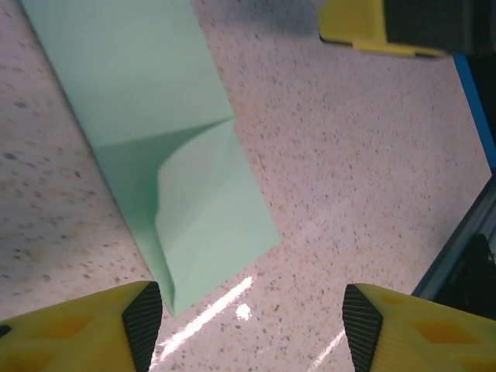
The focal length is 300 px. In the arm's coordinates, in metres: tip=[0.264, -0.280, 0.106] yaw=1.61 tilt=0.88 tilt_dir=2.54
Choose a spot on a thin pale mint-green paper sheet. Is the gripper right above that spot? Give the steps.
Thin pale mint-green paper sheet: at (132, 61)
Spot straight below the gripper: (153, 271)
Offset right in the picture ≈ -0.021 m
Offset up in the picture ≈ 0.125 m
Picture right, in the arm's axes = (cos(yaw), sin(yaw)) = (cos(1.61), sin(1.61)) = (-0.039, 0.999)
Picture up, in the arm's axes = (-sin(yaw), cos(yaw)) = (-0.999, -0.039)
Move = offset right · picture right + offset up · picture up = -0.021 · (-0.039, 0.999) + 0.125 · (-0.999, -0.039) = (-0.124, -0.026) m
Goal = tip + move = (0.264, -0.280) + (-0.124, -0.026) = (0.140, -0.306) m
Distance to move = √((-0.124)² + (-0.026)²) = 0.127 m
Lined up (within 0.02 m)? 0.127 ≥ 0.02, so no
